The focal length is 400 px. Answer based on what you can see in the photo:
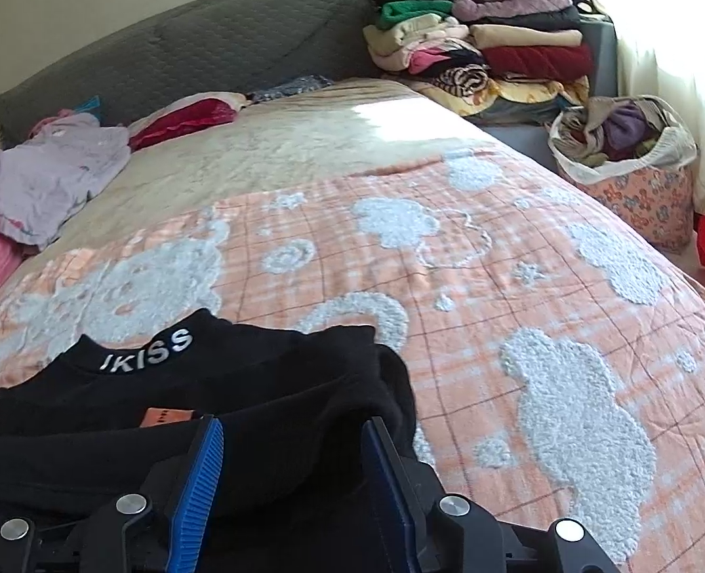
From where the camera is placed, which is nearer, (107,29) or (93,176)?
(93,176)

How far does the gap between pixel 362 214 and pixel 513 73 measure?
1.277 meters

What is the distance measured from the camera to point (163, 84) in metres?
1.638

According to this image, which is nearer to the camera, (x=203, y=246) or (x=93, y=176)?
(x=203, y=246)

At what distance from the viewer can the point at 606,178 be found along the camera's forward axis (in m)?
1.090

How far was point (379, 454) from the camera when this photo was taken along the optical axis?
98 millimetres

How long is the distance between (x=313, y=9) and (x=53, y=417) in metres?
1.964

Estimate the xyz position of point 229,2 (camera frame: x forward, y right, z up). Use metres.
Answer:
(1.546, -0.522, 1.410)

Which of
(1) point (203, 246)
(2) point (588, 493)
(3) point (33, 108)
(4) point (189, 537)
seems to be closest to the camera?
(4) point (189, 537)

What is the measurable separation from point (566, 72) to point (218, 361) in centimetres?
166.8

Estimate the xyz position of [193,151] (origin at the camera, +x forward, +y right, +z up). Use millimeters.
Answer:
(1056, -443, 400)

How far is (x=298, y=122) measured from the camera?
104.6cm

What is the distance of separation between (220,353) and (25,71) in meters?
2.453

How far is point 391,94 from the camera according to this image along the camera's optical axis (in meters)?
1.177

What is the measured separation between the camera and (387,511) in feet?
0.271

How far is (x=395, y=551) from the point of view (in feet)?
0.233

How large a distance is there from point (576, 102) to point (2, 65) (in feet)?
9.570

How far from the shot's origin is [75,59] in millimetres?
1493

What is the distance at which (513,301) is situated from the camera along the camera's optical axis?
1.071ft

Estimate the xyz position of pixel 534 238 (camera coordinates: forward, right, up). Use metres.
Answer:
(0.396, 0.193, 0.054)

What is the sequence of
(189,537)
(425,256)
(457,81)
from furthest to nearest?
1. (457,81)
2. (425,256)
3. (189,537)

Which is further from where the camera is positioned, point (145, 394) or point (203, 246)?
point (203, 246)

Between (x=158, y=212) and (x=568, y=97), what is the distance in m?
1.532
